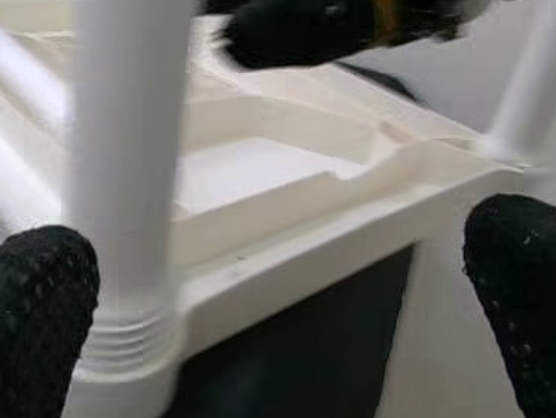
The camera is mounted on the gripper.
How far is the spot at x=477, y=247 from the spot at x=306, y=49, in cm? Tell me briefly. They're about 13.9 cm apart.
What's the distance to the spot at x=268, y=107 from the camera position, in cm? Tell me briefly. About 44.7 cm from the camera.
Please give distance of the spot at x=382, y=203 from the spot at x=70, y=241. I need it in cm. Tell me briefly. It comes to 27.6 cm.
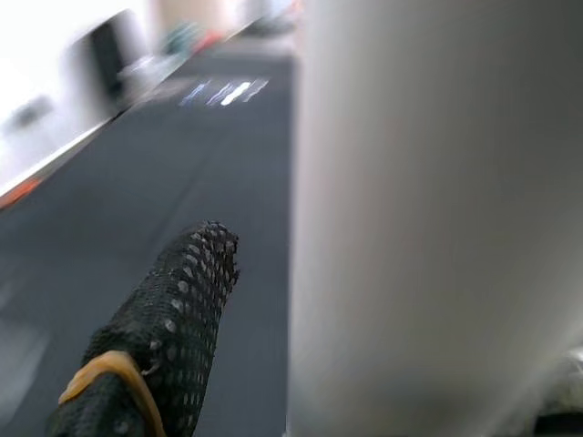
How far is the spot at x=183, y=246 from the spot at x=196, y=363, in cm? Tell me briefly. They're about 2.4 cm apart.
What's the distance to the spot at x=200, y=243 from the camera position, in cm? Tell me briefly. About 8.1 cm from the camera.
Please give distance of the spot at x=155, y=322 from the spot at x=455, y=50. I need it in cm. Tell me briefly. It comes to 5.7 cm.
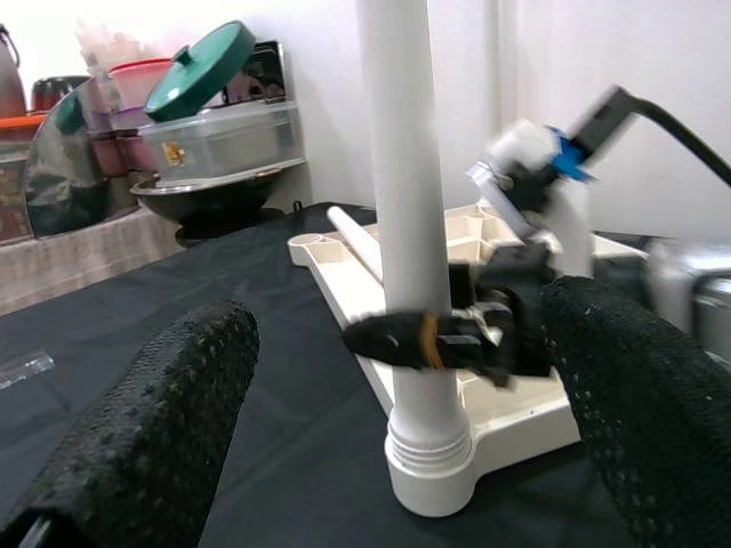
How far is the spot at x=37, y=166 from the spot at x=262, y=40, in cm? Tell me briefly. They're about 56.2 cm apart.
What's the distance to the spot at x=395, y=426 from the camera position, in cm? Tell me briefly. About 26.9 cm from the camera.
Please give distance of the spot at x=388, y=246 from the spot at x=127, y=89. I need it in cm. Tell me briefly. It comes to 113.4 cm.
